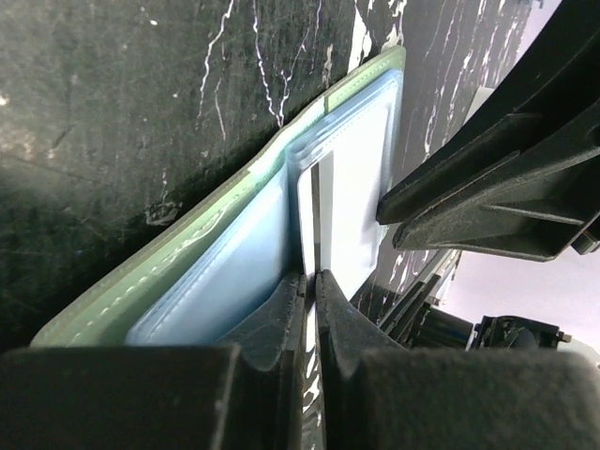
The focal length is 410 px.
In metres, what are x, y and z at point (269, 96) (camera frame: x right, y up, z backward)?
(-0.008, 0.034, -0.108)

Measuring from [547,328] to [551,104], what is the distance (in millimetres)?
330

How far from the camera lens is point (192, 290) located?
0.088 meters

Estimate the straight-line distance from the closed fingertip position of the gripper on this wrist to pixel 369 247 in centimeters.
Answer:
4.5

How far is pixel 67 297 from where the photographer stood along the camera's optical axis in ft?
0.245

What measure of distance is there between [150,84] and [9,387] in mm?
59

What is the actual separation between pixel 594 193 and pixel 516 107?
0.154ft

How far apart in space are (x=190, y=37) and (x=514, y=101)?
0.435 ft

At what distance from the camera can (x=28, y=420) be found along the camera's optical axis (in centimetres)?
3.1

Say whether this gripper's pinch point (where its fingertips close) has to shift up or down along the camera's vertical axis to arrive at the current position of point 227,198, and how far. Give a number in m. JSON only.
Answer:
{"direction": "up", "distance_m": 0.025}

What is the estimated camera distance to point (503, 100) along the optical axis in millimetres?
160

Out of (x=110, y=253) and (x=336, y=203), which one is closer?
(x=110, y=253)

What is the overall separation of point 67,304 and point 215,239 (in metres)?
0.032

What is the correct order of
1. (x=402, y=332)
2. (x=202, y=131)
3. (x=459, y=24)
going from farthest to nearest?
(x=402, y=332), (x=459, y=24), (x=202, y=131)

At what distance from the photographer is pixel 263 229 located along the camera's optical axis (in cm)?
10.9

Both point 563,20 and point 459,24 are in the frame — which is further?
point 459,24

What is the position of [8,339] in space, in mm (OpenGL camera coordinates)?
(-48, -19, -68)

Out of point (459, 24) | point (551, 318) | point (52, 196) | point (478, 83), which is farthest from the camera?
point (551, 318)

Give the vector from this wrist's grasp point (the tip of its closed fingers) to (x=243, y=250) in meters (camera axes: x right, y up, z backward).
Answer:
(-0.018, 0.013, 0.047)

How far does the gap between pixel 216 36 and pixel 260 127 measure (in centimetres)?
2.7

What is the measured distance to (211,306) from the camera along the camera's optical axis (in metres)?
0.095

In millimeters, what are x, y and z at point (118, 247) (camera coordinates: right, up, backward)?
(-36, -4, -81)

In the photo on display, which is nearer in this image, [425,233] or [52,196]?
[52,196]

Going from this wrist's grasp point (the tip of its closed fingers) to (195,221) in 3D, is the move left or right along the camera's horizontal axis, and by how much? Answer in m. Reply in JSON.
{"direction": "left", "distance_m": 0.026}

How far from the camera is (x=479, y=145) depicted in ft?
0.519

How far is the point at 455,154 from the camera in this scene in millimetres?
161

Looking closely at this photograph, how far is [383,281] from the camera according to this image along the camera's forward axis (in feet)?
0.948
